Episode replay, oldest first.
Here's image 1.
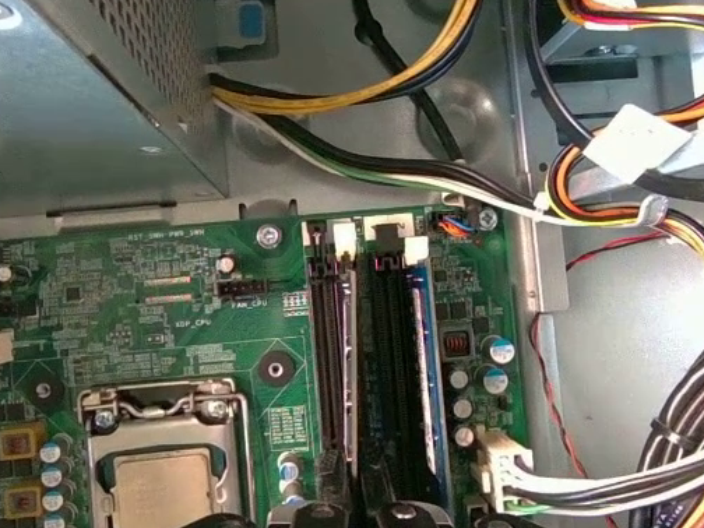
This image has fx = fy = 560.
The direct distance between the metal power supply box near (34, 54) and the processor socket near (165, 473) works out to 14.4 cm.
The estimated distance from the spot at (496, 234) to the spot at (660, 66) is 8.7 cm.
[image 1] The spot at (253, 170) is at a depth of 19.1 cm.
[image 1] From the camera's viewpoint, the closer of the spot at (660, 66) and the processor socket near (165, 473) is the processor socket near (165, 473).
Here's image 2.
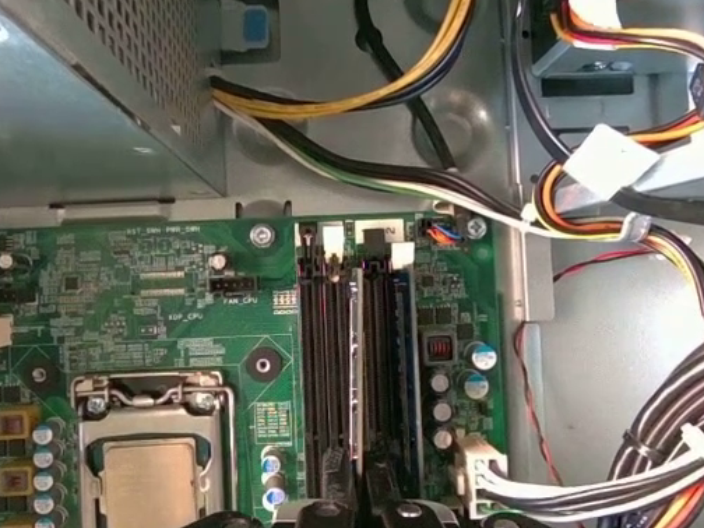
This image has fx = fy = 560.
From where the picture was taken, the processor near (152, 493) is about 17.7 cm away.
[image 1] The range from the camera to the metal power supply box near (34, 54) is 6.3 cm.
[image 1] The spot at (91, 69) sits 6.9 cm from the camera.
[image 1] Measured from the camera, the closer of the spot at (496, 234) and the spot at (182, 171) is the spot at (182, 171).
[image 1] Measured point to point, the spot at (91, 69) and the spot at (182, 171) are 6.9 cm apart.
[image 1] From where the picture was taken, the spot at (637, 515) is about 14.7 cm away.
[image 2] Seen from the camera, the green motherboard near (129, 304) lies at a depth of 18.4 cm.
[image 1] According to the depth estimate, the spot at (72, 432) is 17.3 cm from the camera.
